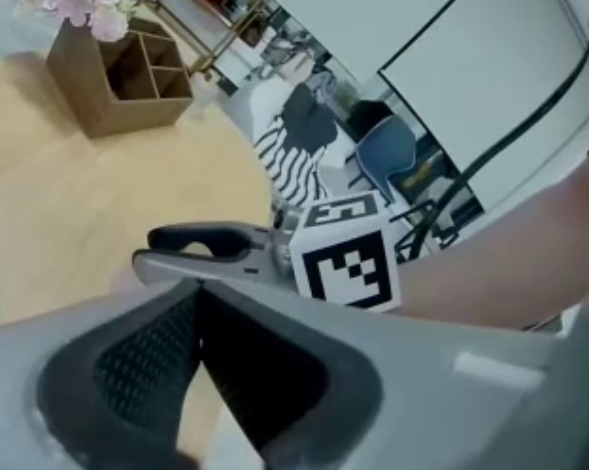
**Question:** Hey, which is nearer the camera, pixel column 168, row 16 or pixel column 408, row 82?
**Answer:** pixel column 168, row 16

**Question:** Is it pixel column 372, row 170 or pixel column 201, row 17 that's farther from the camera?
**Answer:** pixel column 372, row 170

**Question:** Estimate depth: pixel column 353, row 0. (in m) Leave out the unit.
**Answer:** 1.70

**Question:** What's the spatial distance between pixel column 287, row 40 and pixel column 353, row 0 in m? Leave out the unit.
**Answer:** 0.60

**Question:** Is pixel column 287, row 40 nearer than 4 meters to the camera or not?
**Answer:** yep

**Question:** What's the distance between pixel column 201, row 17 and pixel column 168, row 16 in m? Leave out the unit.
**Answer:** 0.27

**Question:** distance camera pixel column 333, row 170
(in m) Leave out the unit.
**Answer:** 2.01

